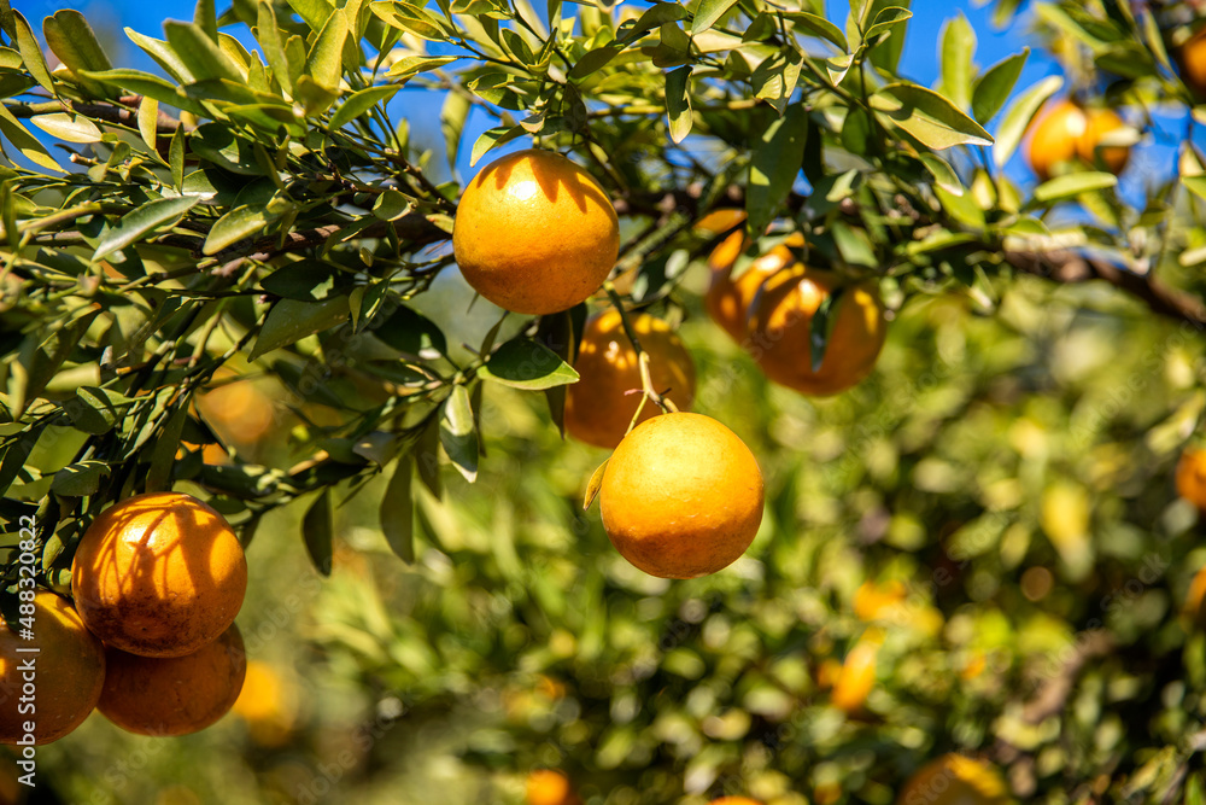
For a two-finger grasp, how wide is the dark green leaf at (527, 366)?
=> In reality, the dark green leaf at (527, 366) is 2.1 centimeters wide.
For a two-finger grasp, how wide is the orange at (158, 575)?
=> In reality, the orange at (158, 575) is 6.9 centimeters wide.
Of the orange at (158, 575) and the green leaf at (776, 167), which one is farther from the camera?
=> Seen from the camera, of the green leaf at (776, 167) and the orange at (158, 575) the further one is the green leaf.
